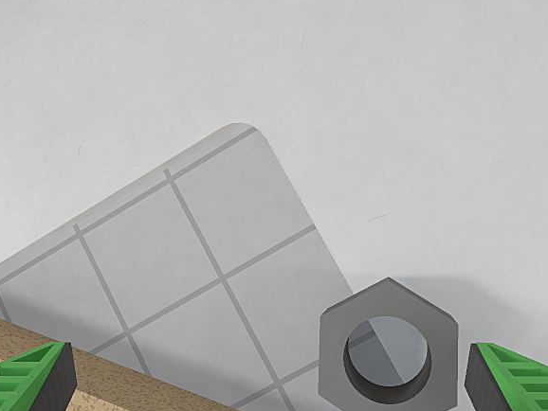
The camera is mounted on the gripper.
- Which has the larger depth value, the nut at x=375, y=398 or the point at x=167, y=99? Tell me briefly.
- Looks like the point at x=167, y=99.
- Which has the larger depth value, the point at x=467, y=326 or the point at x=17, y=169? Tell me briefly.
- Looks like the point at x=17, y=169.
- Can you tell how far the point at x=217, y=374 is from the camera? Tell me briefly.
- Roughly 193 millimeters from the viewpoint.
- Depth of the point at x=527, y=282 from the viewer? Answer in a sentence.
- It's roughly 176 millimeters from the lens.
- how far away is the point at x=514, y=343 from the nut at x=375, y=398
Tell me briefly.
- About 47 millimeters, straight-line.
